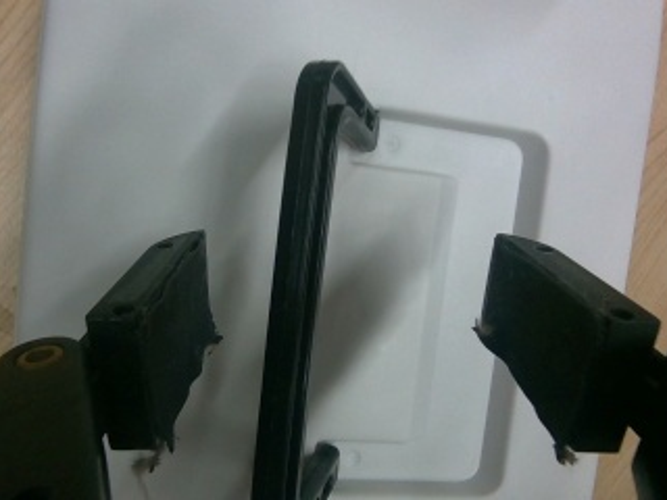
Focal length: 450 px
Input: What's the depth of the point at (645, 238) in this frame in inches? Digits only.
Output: 6.9
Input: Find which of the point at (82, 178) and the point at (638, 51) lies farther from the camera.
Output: point at (638, 51)
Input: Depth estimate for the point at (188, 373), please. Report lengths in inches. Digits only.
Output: 3.4
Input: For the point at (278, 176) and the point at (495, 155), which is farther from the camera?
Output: point at (495, 155)
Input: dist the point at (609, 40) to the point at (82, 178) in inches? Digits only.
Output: 6.5
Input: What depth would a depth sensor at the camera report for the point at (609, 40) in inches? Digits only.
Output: 5.9
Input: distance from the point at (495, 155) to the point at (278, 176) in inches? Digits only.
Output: 2.8
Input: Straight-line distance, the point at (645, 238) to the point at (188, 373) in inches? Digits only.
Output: 6.8
